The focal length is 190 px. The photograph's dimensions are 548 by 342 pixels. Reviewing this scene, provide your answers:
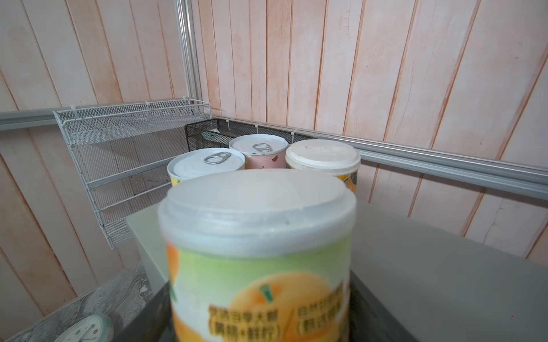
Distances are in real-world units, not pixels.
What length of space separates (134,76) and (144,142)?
0.560ft

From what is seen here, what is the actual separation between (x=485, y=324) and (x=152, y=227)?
270 mm

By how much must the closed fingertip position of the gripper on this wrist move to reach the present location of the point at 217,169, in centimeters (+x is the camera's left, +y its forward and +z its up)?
(3.8, 8.3, 4.8)

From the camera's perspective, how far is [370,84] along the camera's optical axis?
0.349 metres

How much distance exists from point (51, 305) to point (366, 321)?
0.809 metres

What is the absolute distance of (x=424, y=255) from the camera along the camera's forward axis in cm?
16.4

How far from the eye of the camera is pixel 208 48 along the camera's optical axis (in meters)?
0.576

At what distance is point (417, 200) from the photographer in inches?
13.67

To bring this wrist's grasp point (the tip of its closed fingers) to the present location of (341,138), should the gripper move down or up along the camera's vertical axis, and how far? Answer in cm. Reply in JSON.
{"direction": "up", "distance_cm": 10.4}

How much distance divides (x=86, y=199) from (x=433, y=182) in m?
0.790

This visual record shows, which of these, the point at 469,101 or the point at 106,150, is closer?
the point at 469,101

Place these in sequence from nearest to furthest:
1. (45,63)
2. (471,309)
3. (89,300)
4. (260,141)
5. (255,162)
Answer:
(471,309) → (255,162) → (260,141) → (45,63) → (89,300)

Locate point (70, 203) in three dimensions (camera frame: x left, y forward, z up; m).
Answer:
(0.490, 0.494, -0.089)

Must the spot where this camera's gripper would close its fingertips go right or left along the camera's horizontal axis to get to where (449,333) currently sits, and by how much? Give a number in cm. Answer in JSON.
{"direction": "right", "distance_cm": 11.5}

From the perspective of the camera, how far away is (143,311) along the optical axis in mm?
66

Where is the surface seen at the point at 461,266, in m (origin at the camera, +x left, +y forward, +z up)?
(-0.162, 0.154, -0.075)

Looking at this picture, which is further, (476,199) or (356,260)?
(476,199)

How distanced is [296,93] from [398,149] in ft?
0.773

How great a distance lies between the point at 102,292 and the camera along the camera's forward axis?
513 mm

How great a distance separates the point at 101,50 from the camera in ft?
1.539

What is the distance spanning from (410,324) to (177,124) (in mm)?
546

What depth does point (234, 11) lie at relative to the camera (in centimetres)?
48.5

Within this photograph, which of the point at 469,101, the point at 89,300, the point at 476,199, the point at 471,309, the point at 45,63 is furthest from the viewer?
the point at 89,300

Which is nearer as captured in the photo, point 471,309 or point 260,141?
point 471,309

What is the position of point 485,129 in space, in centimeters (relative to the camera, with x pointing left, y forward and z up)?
(-32.1, 27.3, 5.0)

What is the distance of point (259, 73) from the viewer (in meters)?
0.492

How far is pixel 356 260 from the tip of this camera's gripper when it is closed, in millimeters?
108
